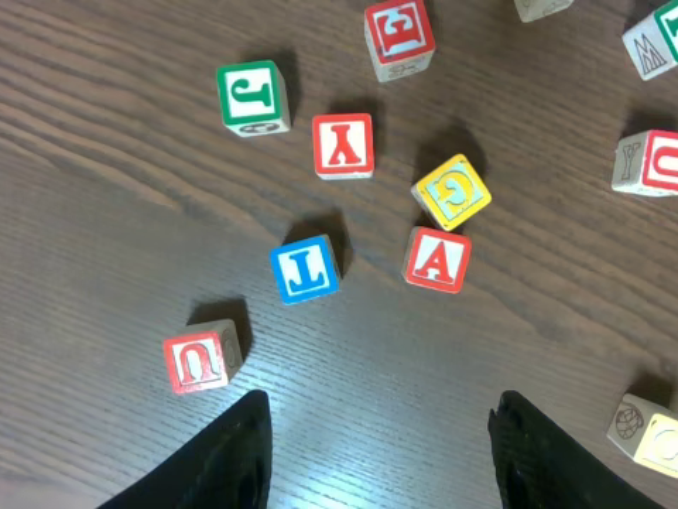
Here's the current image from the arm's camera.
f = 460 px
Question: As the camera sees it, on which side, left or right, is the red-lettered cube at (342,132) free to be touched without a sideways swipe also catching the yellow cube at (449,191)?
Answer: Left

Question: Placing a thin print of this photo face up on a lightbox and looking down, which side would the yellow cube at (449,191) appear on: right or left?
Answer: Right

